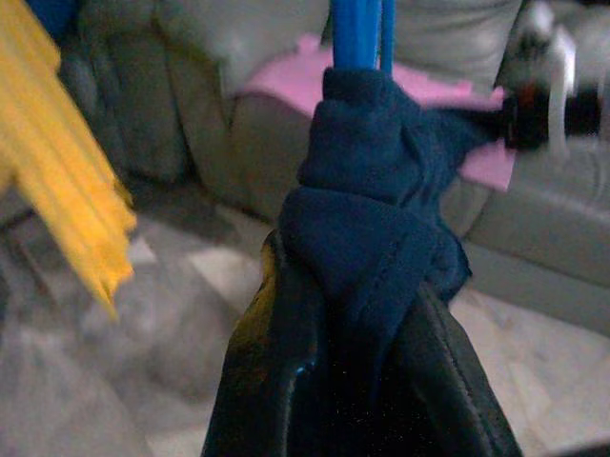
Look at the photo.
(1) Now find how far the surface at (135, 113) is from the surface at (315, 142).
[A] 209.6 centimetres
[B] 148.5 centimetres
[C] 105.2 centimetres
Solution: C
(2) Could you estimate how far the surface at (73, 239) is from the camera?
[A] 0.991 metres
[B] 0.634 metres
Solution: B
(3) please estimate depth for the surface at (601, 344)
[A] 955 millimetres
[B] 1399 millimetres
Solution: A
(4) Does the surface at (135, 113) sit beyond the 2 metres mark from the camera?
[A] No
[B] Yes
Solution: A
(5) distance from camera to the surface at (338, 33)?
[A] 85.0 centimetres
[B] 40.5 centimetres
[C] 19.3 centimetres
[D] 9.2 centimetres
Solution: D
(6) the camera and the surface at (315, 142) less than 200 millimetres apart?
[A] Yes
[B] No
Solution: A
